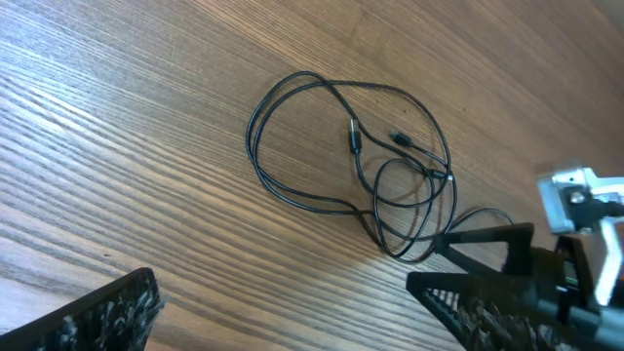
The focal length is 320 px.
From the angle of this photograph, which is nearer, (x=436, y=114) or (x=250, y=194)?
(x=250, y=194)

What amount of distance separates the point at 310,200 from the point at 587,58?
52.8 cm

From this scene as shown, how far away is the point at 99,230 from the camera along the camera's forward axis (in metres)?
0.23

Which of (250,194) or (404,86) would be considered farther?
(404,86)

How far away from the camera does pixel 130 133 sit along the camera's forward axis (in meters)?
0.24

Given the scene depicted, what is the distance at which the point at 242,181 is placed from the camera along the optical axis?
272 millimetres

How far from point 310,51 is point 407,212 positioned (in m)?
0.19

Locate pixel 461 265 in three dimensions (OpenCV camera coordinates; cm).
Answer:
(13.1, 7.9, 27.7)

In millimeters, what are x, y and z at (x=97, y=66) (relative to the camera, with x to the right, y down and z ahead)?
(-163, -83, 237)

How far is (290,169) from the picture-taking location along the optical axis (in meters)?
0.29

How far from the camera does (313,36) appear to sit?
311 mm

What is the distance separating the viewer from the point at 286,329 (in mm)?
277

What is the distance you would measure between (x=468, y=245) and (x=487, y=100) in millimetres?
184

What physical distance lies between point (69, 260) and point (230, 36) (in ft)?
0.71

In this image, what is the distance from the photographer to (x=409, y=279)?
9.10 inches

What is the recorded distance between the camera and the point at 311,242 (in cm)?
29.2

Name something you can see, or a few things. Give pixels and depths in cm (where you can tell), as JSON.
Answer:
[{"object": "connector plug", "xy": [353, 137], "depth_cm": 31.2}, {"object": "thin black cables", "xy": [372, 190]}]

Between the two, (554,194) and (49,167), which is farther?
(49,167)
